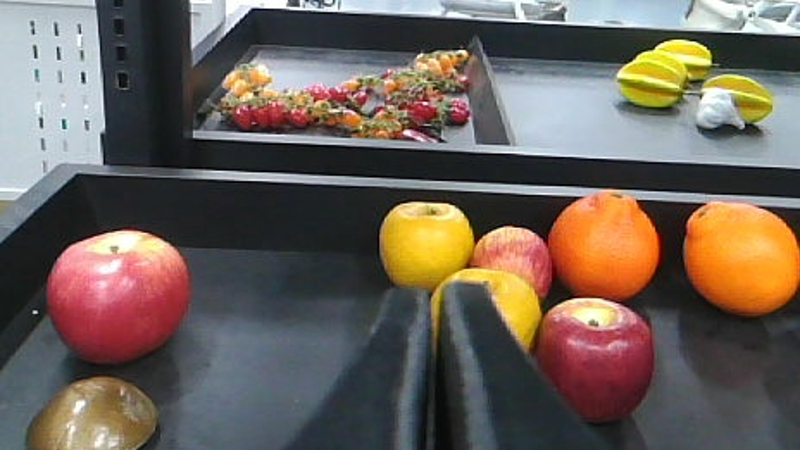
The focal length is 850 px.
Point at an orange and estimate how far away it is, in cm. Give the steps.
Pixel: (740, 247)
Opposite edges: (742, 204), (742, 314)
Span in pixels = 314 - 204 = 110 px
True span ≈ 9.0 cm
Distance from the camera = focal length * true span / span in pixels = 850 * 9.0 / 110 = 69.5 cm
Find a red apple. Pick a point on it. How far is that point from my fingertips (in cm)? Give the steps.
Where the fingertips would meet: pixel (435, 339), depth ≈ 12.0 cm
Red apple: pixel (119, 285), depth ≈ 56.7 cm
Ahead = object depth - fingertip depth = 56.7 - 12.0 = 44.7 cm
Right of the fingertips ≈ -20.7 cm
Down from the fingertips ≈ 7.5 cm
Total distance = sqrt(ahead^2 + right^2 + down^2) = sqrt(44.7^2 + (-20.7)^2 + 7.5^2) = 49.8 cm
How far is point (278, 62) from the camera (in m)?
1.404
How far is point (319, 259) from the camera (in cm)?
76.9
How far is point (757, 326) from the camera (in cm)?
70.8
